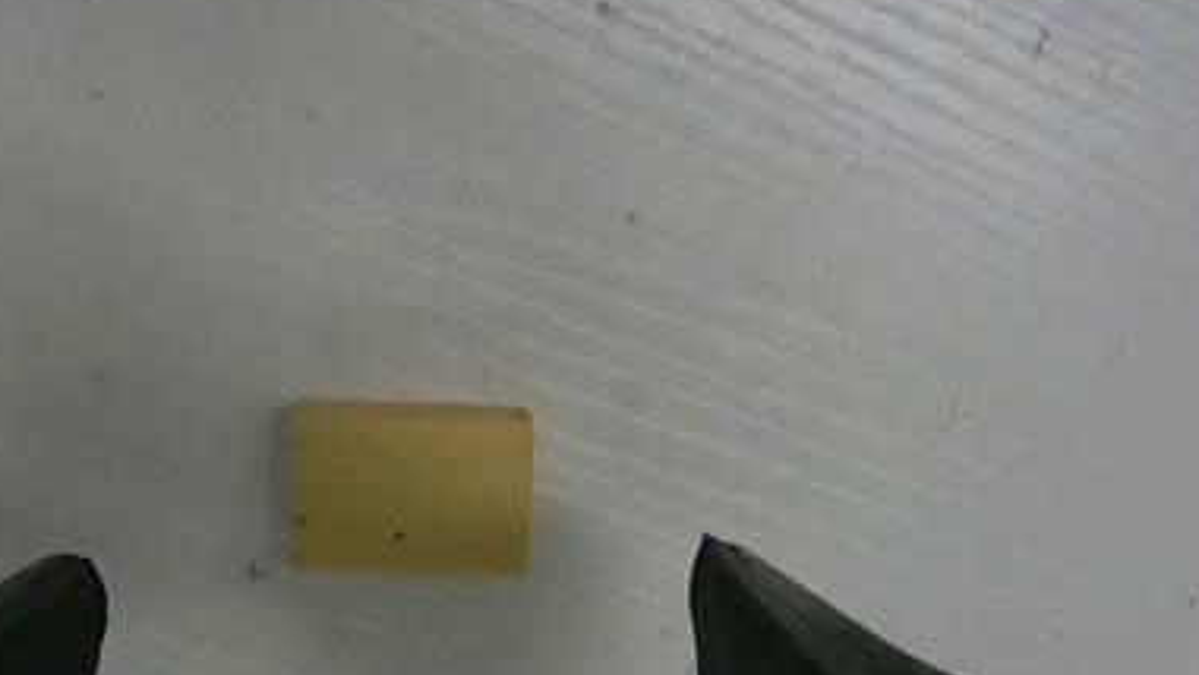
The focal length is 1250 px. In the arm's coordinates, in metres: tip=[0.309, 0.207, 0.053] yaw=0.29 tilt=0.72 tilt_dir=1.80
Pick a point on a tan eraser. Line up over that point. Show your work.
Tan eraser: pixel (408, 487)
Going straight down, the gripper lands at: (393, 535)
Gap right in the picture ≈ 0.002 m
Gap up in the picture ≈ 0.007 m
Picture right, in the arm's axes = (cos(yaw), sin(yaw)) = (cos(0.29), sin(0.29)) = (0.958, 0.286)
Picture up, in the arm's axes = (-sin(yaw), cos(yaw)) = (-0.286, 0.958)
Move = gap right · picture right + gap up · picture up = 0.002 · (0.958, 0.286) + 0.007 · (-0.286, 0.958) = (0.000, 0.007) m
Target = tip + move = (0.309, 0.207) + (0.000, 0.007) = (0.309, 0.214) m
Length of the move = √(0.000² + 0.007²) = 0.007 m
Lined up before moving (within 0.02 m)? 0.007 < 0.02, so yes
